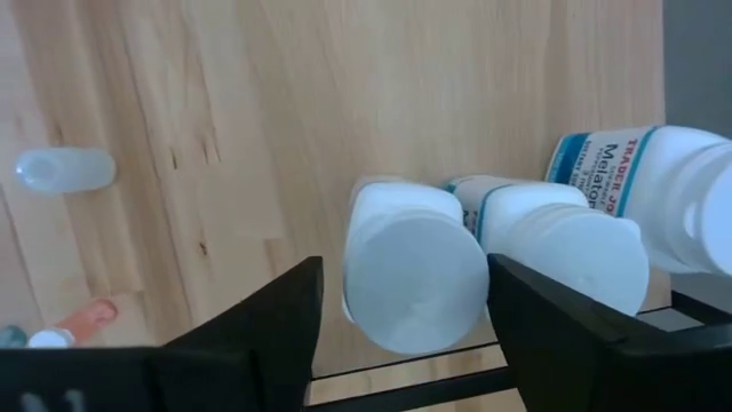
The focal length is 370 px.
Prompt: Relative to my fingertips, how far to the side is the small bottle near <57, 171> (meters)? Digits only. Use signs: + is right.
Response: -0.219

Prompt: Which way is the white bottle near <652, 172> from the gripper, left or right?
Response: right

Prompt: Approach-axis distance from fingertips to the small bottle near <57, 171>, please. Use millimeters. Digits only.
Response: 143

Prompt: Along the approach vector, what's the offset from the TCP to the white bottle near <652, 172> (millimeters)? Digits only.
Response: 23

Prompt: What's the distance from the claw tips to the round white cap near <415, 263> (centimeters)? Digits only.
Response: 1.5

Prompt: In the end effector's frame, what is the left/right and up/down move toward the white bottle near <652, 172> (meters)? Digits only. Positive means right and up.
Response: [0.084, 0.024]

